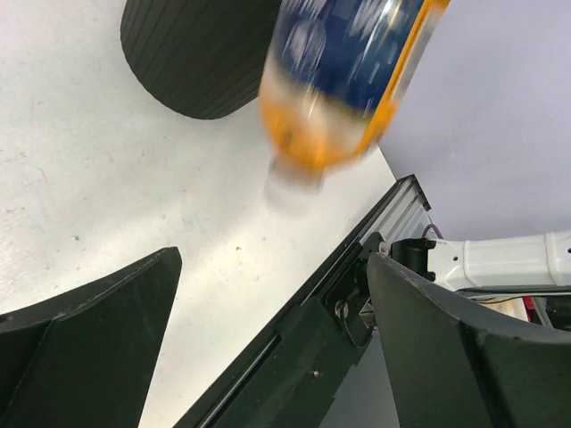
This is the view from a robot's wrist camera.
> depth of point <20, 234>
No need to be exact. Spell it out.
thirty-two centimetres
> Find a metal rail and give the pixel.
<395, 212>
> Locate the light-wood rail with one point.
not visible
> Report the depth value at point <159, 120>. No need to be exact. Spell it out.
forty-three centimetres
